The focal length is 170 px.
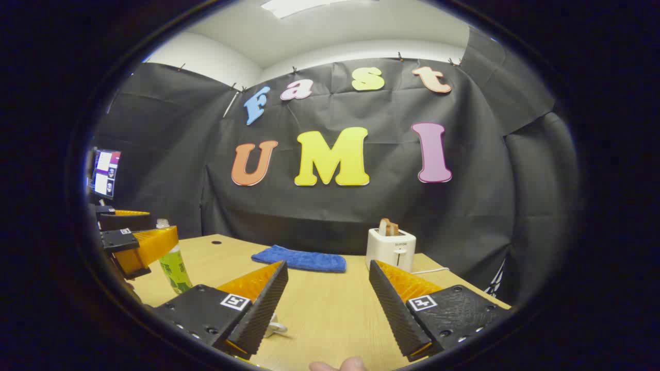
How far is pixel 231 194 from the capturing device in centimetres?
83.9

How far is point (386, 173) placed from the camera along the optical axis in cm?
66.0

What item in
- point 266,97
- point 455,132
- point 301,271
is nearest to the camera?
point 301,271

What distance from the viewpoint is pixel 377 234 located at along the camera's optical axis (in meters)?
0.500

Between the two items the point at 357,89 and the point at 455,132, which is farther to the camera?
the point at 357,89

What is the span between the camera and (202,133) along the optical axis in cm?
86.2

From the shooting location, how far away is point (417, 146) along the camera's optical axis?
614 millimetres

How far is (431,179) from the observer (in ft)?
1.907

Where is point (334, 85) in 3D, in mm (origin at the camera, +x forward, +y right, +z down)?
(815, 18, -715)

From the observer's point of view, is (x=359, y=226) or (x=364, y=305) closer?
(x=364, y=305)

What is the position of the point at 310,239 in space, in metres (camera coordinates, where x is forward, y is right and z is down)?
(0.722, -0.098, 0.260)

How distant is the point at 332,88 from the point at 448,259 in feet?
3.984

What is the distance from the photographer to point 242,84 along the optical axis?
3.708ft

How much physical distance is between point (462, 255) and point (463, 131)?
0.660 meters

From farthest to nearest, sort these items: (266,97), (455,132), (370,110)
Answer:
(266,97) > (370,110) > (455,132)

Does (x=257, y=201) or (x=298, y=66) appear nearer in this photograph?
(x=257, y=201)

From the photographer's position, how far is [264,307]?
7.2 cm

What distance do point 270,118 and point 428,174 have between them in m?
0.953

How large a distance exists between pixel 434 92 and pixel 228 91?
1.599 meters

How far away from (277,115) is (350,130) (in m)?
0.506

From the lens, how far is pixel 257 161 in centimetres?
85.8

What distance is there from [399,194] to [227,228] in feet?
3.227

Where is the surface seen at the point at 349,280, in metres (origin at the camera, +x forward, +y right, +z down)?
(0.454, 0.058, 0.330)
